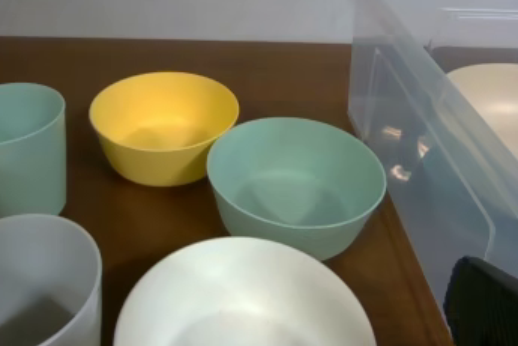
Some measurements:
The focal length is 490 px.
Query: Lining up with the white bowl at (240, 315) — what's the left/right and up/down move for the gripper?
Result: 0.5 in right and 5.9 in down, roughly.
Query: Forward gap along the tool axis between gripper tips and the yellow bowl at (164, 112)?
Result: Looks like 13.0 in.
Query: Looking down the gripper's axis, how far ahead of the tips is the white bowl at (240, 315)?
Result: Still 5.0 in.
Query: is the gripper right of the yellow bowl at (164, 112)
(Y/N)
Result: Y
